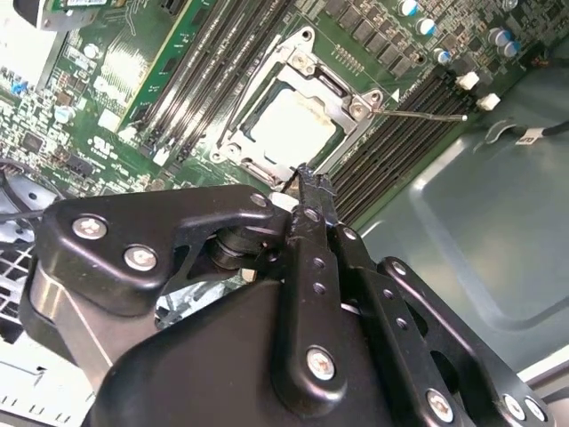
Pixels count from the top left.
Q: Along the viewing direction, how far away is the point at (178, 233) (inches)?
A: Somewhere near 3.3 in.
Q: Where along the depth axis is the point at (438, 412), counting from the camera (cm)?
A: Around 6.3 cm.
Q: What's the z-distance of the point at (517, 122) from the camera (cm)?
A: About 20.0 cm from the camera.
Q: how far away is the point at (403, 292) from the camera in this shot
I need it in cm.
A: Close to 10.9 cm.
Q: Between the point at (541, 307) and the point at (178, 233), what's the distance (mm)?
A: roughly 146 mm
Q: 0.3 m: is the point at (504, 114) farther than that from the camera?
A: No
